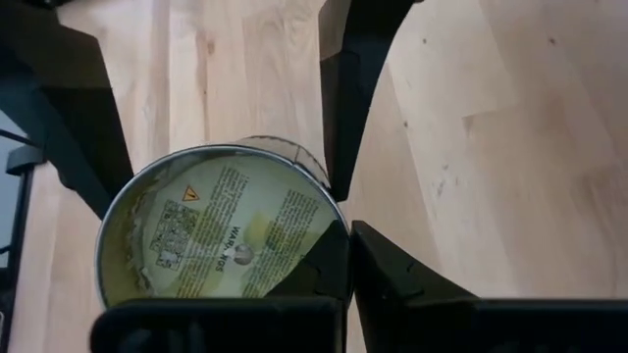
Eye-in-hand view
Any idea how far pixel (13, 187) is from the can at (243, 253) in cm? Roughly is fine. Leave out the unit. 44
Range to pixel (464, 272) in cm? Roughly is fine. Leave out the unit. 24
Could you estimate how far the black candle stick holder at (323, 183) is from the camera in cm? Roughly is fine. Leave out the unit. can't see any black candle stick holder
